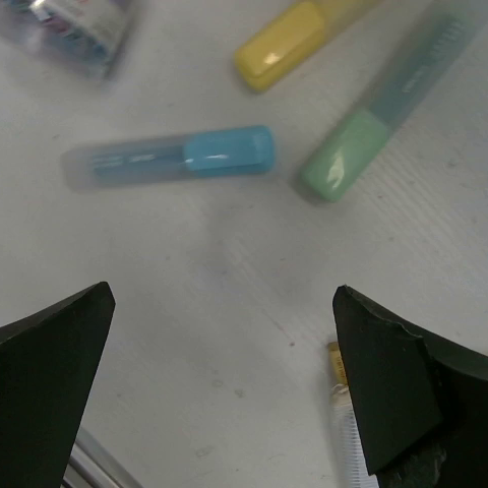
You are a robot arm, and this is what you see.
Taken left-right from the claw, the yellow highlighter seen at (310, 24) is located 39 millimetres right.
Along the gripper's pointing direction, the green highlighter seen at (452, 22) lies ahead of the fingertips by 122 millimetres.
The axial distance from the jaws to the yellow highlighter seen at (310, 24) is 116 millimetres.
The left-right offset of the green highlighter seen at (452, 22) with respect to the end effector is 108 millimetres right.
